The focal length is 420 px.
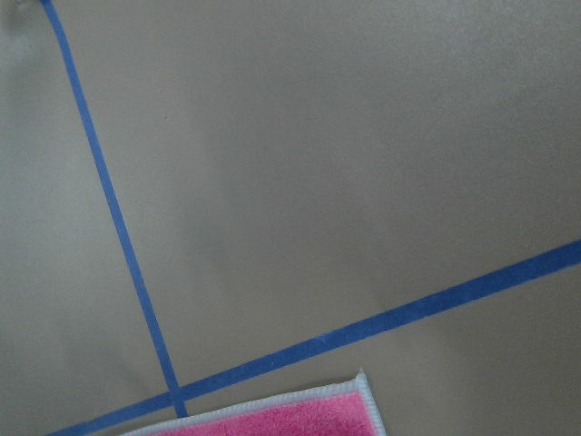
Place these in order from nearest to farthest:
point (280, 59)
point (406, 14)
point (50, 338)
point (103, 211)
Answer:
1. point (406, 14)
2. point (280, 59)
3. point (103, 211)
4. point (50, 338)

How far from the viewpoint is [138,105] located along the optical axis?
0.32m

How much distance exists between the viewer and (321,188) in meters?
0.25

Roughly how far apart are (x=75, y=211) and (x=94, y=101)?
92 millimetres

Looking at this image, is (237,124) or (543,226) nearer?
(543,226)

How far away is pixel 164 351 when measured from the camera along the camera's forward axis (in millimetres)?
303

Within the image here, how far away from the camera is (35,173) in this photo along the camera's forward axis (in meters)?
0.38

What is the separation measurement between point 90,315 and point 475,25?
0.34 metres

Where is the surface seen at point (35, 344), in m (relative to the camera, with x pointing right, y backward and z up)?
(-0.225, -0.369, -0.113)

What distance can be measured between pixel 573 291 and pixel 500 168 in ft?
0.22

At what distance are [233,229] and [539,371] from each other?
188mm

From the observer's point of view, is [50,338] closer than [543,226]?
No

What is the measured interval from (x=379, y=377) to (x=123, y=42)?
1.006 ft

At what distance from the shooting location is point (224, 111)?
0.29 meters

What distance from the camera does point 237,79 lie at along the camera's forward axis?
0.926ft

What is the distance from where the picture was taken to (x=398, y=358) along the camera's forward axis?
0.23 m

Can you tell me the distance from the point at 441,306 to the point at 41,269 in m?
0.33

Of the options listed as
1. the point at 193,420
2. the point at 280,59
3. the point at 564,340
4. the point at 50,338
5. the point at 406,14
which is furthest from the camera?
the point at 50,338

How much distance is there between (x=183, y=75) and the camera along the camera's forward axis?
11.92 inches

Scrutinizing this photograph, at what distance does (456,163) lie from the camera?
0.721ft

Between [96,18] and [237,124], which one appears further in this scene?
[96,18]

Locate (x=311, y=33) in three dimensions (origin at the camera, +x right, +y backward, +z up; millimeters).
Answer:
(13, -259, 113)

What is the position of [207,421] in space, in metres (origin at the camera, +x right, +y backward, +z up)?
(-0.056, -0.283, -0.139)
